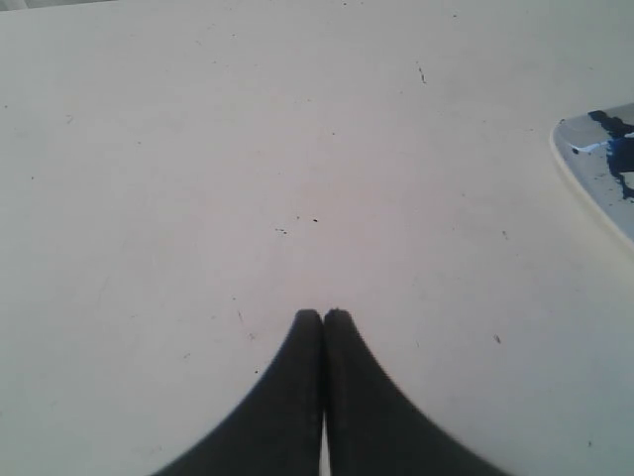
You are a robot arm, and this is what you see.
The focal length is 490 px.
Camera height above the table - 22 centimeters
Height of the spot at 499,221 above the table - 0 centimeters
